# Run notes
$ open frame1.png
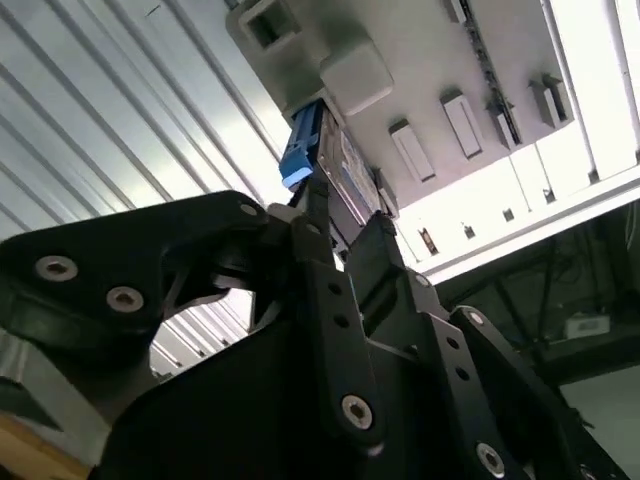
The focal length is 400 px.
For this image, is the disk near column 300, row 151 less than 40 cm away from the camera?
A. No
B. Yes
B
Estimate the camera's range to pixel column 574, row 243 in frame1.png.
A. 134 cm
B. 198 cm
A
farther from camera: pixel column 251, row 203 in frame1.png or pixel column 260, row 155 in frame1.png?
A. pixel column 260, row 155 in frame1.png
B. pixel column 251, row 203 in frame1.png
A
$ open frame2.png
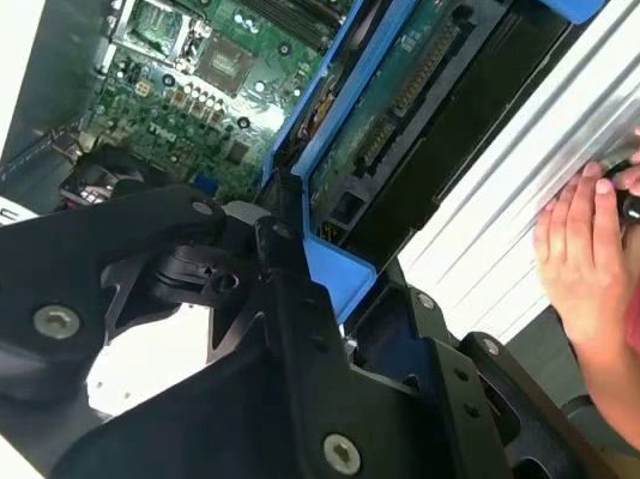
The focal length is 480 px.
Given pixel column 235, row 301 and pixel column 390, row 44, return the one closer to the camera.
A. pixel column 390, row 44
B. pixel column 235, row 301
B
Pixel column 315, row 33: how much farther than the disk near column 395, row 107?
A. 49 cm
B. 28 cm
B
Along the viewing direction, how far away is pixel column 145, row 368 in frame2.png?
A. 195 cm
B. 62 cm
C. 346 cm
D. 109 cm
B
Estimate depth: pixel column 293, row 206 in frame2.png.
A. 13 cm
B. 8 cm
A
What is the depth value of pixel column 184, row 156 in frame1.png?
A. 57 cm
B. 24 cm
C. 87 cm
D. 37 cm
D
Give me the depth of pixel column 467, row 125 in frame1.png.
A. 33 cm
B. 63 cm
A
